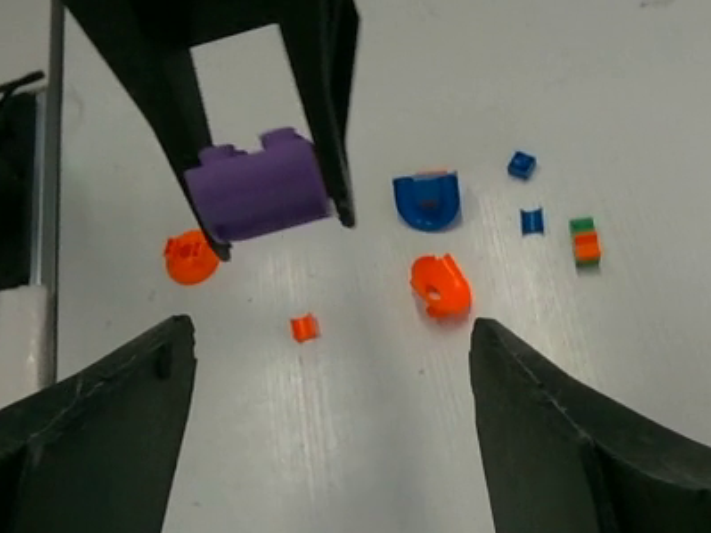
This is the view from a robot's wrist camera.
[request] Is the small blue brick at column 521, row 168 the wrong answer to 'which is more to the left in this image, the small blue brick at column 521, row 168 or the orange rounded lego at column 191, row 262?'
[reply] yes
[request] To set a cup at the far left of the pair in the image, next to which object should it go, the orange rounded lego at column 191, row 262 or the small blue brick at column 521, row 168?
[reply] the orange rounded lego
